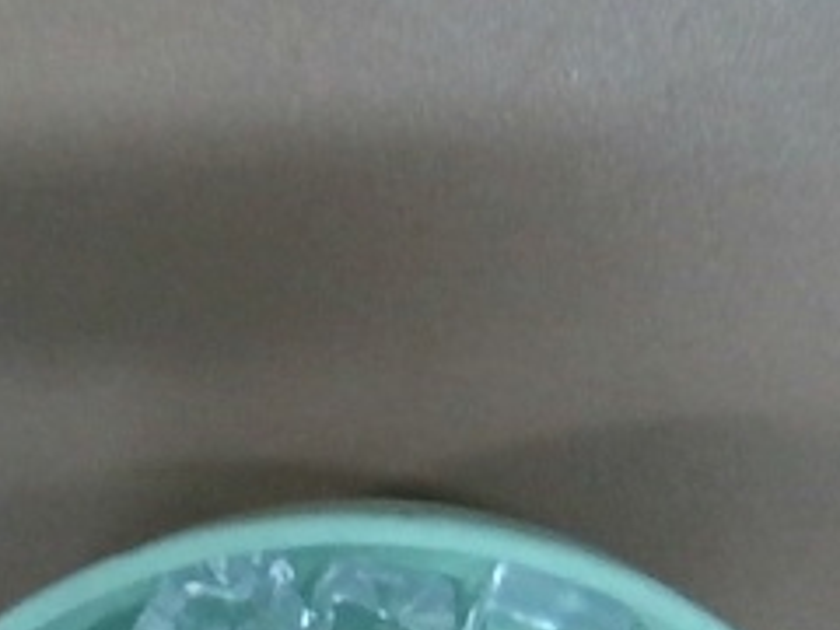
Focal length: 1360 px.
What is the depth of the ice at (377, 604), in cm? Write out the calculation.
Physical size ≈ 1.8 cm
Edges: (312, 602), (456, 607)
Size in the image = √((456 - 312)² + (607 - 602)²) = 144 px
Depth = focal length × physical size / size in the image = 1360 × 1.8 / 144 = 17.0 cm
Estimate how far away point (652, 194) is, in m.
0.185
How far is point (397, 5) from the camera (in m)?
0.178
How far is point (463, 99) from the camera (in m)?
0.181
